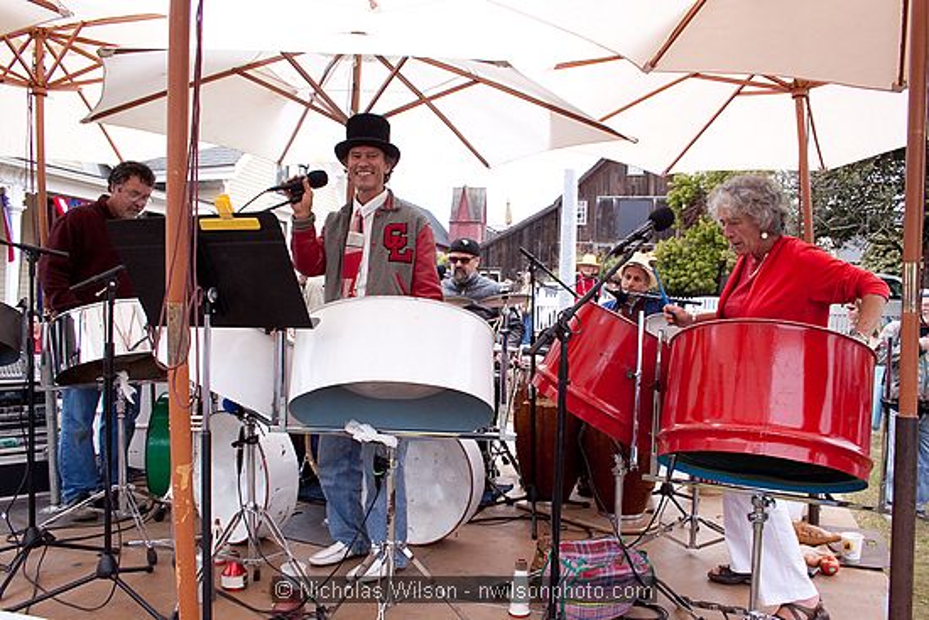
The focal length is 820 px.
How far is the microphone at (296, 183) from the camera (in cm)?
207.2
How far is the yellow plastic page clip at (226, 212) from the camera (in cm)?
171.4
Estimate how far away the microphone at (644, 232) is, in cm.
213.3
